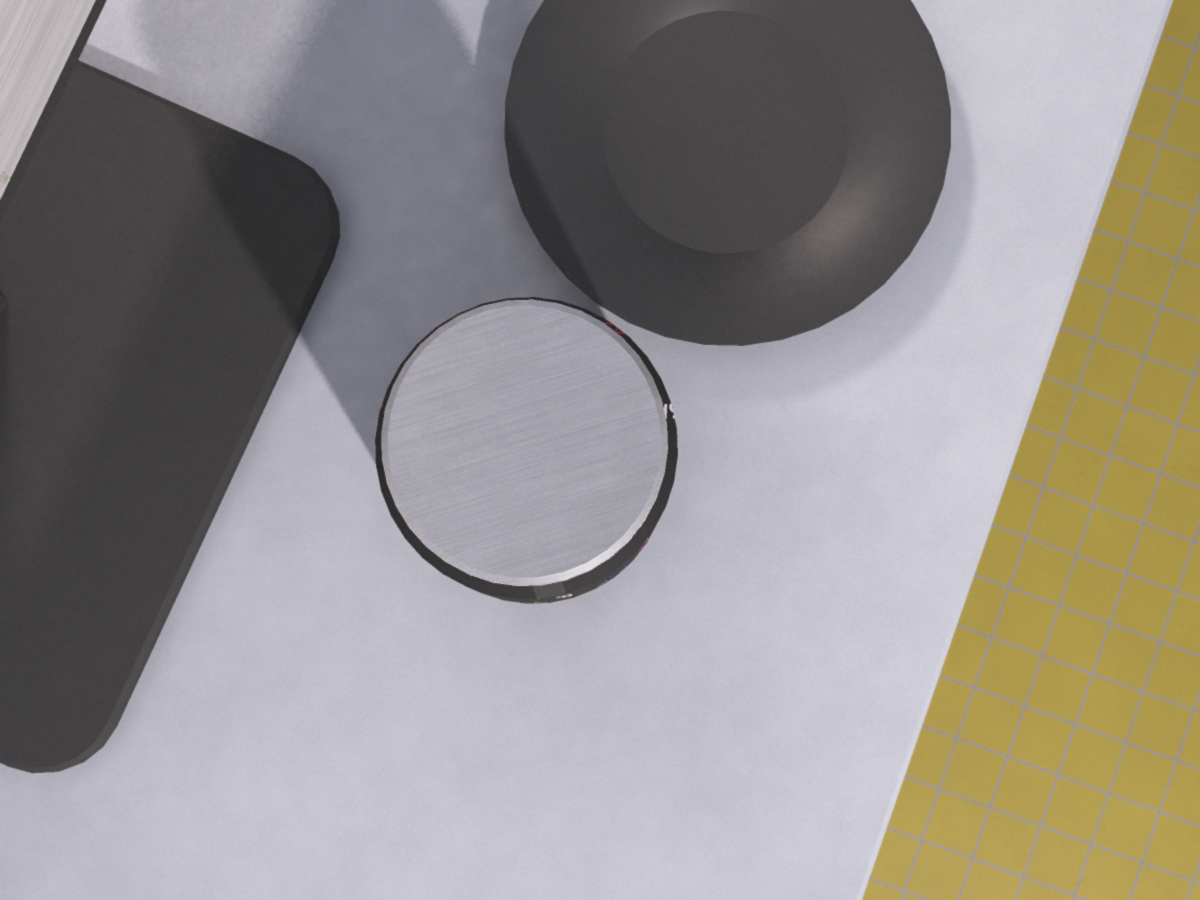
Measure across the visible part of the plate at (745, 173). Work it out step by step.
Physical span ≈ 14.3 cm
Opposite edges: (509, 173), (945, 173)
Span in the image = 945 - 509 = 436 px
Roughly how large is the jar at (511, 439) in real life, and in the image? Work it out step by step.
Physical span ≈ 8.7 cm
Opposite edges: (392, 380), (661, 515)
Span in the image = √((661 - 392)² + (515 - 380)²) = 301 px
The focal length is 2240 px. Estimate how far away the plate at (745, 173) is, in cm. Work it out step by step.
Depth = focal length × physical span / span in the image = 2240 × 14.3 / 436 = 73.5 cm
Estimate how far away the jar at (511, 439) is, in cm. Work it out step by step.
Depth = focal length × physical span / span in the image = 2240 × 8.7 / 301 = 64.7 cm
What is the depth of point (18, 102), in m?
0.636
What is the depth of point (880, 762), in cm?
73.4
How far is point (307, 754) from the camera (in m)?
0.734
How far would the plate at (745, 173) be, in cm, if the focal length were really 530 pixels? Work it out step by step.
Depth = focal length × physical span / span in the image = 530 × 14.3 / 436 = 17.4 cm
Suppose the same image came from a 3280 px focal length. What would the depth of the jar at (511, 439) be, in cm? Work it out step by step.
Depth = focal length × physical span / span in the image = 3280 × 8.7 / 301 = 94.8 cm
